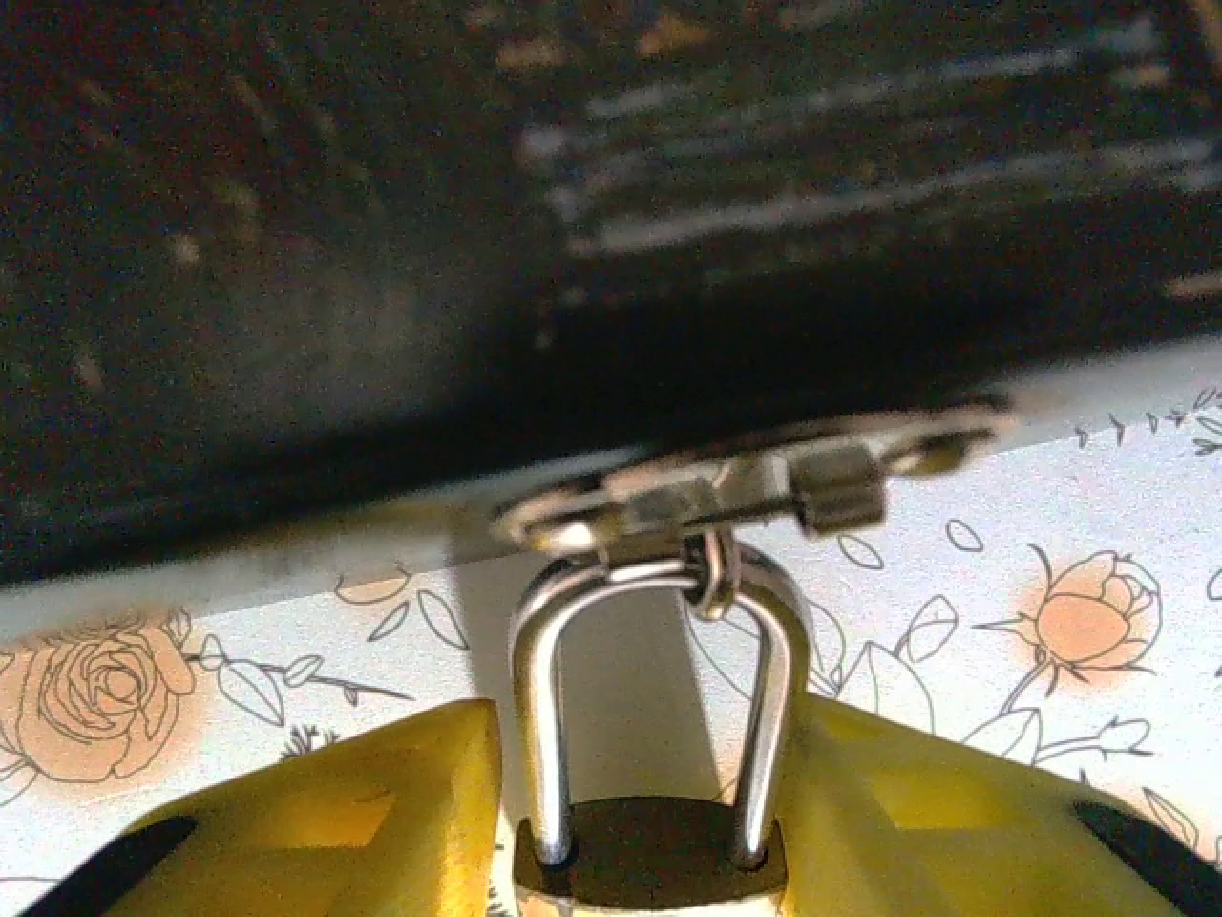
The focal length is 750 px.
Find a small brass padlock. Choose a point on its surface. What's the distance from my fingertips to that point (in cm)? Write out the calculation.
Where the fingertips would meet: at (631, 732), depth ≈ 9.4 cm
Small brass padlock: at (634, 854), depth ≈ 8.3 cm
Ahead = object depth − fingertip depth = 8.3 − 9.4 = -1.1 cm
Right of the fingertips ≈ 0.0 cm
Down from the fingertips ≈ 1.0 cm
Straight-line distance = √(ahead² + right² + down²) = √((-1.1)² + 0.0² + 1.0²) = 1.5 cm
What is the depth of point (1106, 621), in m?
0.11
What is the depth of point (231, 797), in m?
0.07
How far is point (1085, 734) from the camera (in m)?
0.10
